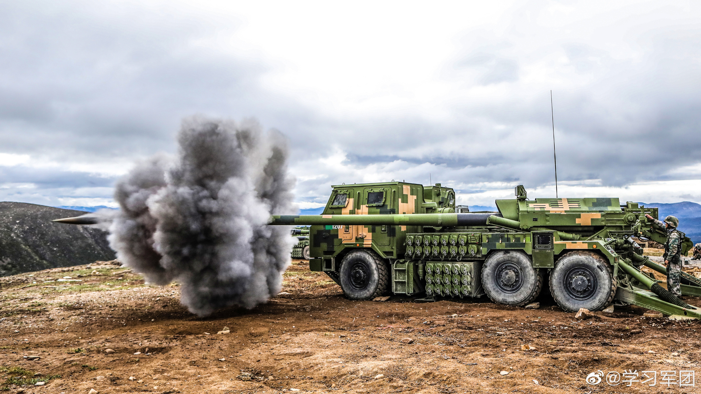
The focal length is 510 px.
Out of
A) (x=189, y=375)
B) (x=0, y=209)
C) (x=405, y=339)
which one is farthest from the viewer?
(x=0, y=209)

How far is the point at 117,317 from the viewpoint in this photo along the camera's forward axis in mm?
11086

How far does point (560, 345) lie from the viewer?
24.3ft

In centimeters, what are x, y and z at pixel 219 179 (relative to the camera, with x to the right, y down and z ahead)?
(-272, -37, 1052)

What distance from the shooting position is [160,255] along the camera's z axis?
1080 centimetres

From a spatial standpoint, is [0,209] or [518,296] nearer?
[518,296]

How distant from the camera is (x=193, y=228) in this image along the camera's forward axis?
10.1 metres

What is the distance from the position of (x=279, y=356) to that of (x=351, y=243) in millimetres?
6039

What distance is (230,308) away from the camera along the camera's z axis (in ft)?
39.3

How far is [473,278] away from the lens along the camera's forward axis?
11.8m

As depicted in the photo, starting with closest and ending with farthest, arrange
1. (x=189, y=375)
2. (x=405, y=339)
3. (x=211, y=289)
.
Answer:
(x=189, y=375) → (x=405, y=339) → (x=211, y=289)

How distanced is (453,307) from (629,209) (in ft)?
14.1

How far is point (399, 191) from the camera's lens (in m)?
13.1

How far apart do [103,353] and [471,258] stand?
782 centimetres

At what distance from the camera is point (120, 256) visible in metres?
10.7

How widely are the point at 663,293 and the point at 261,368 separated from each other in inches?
299

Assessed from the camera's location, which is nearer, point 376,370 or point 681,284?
point 376,370

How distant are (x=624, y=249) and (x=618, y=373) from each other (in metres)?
5.85

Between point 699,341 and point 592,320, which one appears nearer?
point 699,341

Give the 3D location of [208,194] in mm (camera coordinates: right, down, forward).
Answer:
(-2864, -59, 10227)

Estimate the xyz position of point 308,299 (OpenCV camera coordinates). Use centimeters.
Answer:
(-114, 279, 1388)

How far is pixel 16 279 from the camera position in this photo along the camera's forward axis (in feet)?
64.1

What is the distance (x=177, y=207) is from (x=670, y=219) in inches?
393
